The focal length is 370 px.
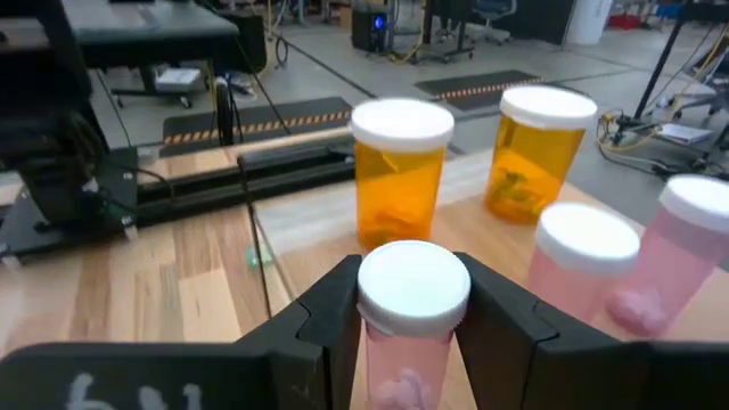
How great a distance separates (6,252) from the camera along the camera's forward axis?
0.355m

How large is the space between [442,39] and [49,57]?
5017 millimetres

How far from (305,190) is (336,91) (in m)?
3.064

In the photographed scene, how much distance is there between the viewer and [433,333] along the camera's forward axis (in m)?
0.079

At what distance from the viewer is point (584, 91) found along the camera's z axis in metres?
3.505

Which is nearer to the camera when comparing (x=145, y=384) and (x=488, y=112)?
(x=145, y=384)

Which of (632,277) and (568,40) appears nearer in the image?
(632,277)

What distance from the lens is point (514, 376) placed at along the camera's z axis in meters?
0.066

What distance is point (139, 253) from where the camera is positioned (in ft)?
1.287

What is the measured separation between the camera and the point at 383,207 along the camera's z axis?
0.560ft

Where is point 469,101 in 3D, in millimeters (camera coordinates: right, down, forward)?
(882, -923, 3225)

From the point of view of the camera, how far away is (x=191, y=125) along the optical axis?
8.729 ft

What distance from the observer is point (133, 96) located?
2993 millimetres

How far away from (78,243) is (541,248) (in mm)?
455

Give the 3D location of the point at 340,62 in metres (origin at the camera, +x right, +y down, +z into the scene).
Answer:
(-0.330, -1.641, 4.156)

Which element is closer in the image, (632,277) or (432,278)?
(432,278)

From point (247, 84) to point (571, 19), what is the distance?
13.391 feet

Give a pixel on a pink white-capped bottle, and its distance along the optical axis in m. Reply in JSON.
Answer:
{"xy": [411, 298], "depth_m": 0.079}
